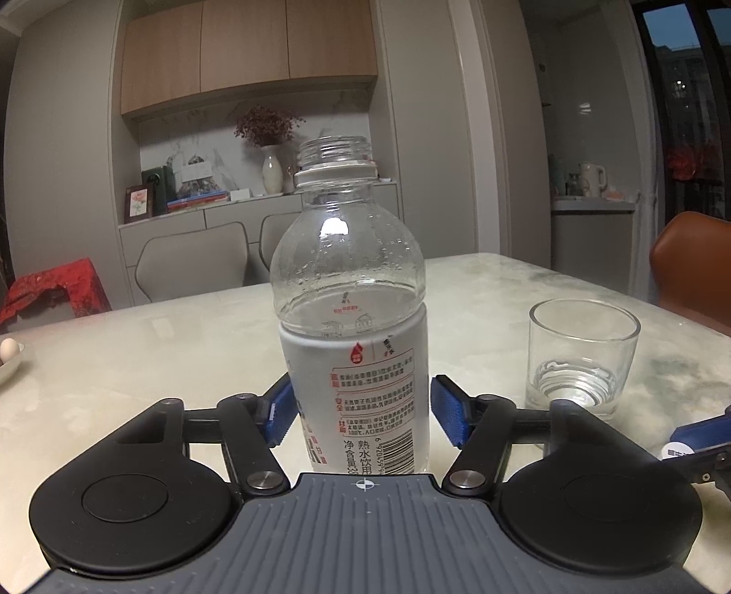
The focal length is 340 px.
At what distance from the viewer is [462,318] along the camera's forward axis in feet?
1.354

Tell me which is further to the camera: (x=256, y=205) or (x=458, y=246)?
(x=458, y=246)

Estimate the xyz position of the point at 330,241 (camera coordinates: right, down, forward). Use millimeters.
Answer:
(-11, -18, 104)

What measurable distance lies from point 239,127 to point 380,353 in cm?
156.8

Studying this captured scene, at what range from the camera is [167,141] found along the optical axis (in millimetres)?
1408

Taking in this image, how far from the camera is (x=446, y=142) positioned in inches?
56.32

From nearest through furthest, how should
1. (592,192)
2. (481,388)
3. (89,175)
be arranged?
1. (481,388)
2. (89,175)
3. (592,192)

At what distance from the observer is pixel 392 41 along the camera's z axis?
4.062 ft

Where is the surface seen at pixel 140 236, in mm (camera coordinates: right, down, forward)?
(-957, -274, 1203)

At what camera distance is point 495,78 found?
3.755 feet

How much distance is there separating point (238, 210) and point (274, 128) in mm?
406

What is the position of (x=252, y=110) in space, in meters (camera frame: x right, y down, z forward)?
(-0.507, -0.844, 1.288)

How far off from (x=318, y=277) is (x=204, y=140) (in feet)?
5.837

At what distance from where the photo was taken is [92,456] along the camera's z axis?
0.054m

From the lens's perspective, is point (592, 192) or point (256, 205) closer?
point (256, 205)

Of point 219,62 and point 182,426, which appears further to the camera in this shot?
point 219,62

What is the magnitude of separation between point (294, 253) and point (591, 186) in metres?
2.503

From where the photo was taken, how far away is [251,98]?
1.457 m

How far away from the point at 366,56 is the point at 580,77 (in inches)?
63.50

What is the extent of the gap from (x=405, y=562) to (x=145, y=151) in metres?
1.949

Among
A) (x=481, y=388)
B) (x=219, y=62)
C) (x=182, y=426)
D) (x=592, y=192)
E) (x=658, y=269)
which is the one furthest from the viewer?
(x=592, y=192)

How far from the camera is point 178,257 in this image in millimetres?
1093

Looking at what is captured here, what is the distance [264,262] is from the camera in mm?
1173
